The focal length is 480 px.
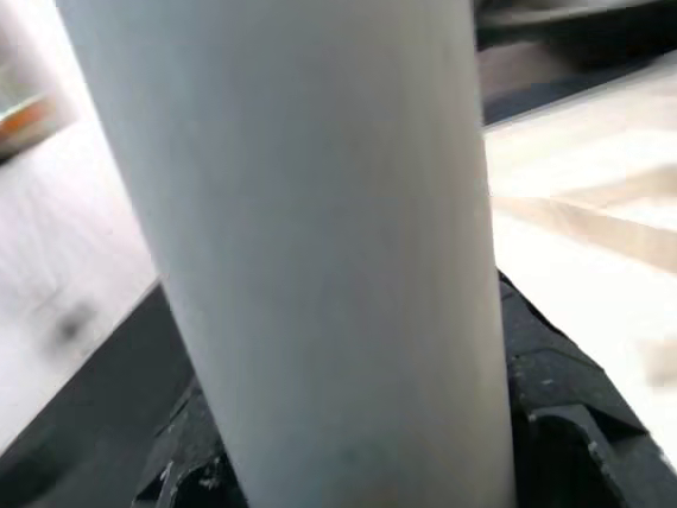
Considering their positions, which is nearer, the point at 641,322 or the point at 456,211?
the point at 456,211

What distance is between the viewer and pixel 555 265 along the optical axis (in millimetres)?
260

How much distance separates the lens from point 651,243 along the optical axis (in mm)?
248

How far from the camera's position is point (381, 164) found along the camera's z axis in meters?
0.048

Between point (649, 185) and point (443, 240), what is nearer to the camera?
point (443, 240)

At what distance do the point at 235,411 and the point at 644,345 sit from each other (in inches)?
8.00

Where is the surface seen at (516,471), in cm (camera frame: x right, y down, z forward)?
(2.3, 2.8, 6.3)

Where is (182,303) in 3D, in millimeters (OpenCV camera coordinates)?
(-18, 5, 53)

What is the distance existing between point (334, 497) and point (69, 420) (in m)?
0.325

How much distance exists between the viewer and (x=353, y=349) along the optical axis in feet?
0.165

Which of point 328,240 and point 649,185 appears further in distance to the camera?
point 649,185

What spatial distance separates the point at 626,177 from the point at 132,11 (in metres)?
0.326

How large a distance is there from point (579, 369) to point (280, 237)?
4.3 centimetres

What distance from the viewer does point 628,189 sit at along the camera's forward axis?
29.0cm

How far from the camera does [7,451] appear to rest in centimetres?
30.9

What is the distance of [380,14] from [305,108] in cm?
1.1

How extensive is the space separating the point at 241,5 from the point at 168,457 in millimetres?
54

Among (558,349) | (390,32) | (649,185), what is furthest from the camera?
(649,185)

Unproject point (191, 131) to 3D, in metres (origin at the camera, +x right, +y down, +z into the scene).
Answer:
(-0.014, -0.012, 0.045)

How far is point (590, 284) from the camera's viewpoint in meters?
0.241

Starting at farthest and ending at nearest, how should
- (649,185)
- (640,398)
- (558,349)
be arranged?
(649,185)
(640,398)
(558,349)

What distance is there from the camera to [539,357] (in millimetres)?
65

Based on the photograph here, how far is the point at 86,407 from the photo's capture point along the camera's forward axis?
0.319 meters
